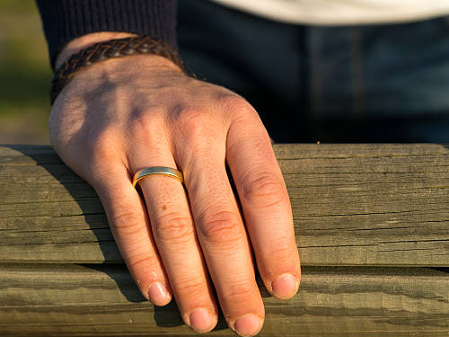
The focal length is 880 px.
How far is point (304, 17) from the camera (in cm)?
57.1
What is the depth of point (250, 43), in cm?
58.9
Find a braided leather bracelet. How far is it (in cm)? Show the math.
Location: (108, 54)
Opposite edges: (54, 74), (169, 45)
Apparent size = sqrt((169 - 54)^2 + (74 - 45)^2) = 119 px
Real size ≈ 6.1 cm
Depth = focal length * real size / apparent size = 880 * 6.1 / 119 = 45.1 cm
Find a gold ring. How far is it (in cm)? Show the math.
Location: (157, 172)
Opposite edges: (134, 175), (181, 172)
Apparent size = sqrt((181 - 134)^2 + (175 - 172)^2) = 47 px
Real size ≈ 2.1 cm
Depth = focal length * real size / apparent size = 880 * 2.1 / 47 = 39.3 cm
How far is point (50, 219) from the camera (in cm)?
38.4
